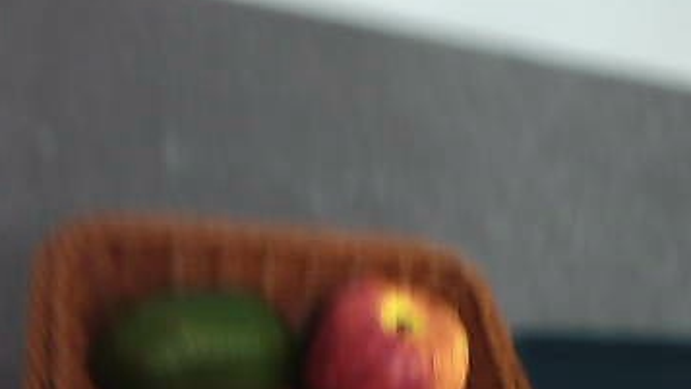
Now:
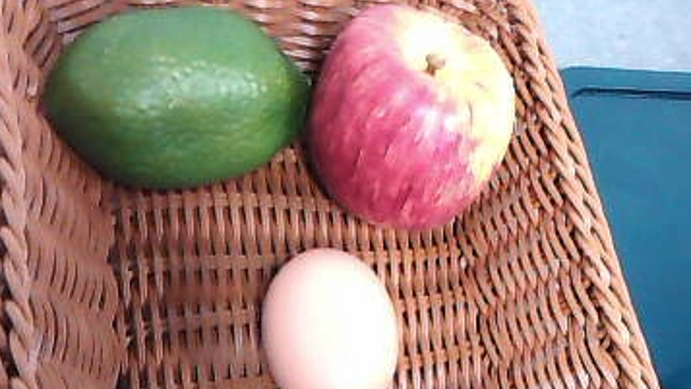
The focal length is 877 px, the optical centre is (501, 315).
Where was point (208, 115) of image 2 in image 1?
[219, 368]
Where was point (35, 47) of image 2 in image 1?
[88, 320]
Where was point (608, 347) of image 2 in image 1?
out of view
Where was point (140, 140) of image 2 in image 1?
[162, 387]
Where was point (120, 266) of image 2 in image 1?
out of view
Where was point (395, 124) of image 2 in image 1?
[366, 367]
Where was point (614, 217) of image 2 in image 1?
out of view
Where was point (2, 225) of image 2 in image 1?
out of view
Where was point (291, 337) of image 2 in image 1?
out of view
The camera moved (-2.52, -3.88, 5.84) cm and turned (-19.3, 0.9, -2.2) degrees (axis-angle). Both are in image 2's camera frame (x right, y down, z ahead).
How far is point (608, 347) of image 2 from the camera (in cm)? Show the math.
In image 1: out of view, so can't triangulate
Depth by eye ≈ 30.6 cm
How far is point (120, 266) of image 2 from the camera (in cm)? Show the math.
In image 1: out of view, so can't triangulate
Depth by eye ≈ 29.6 cm
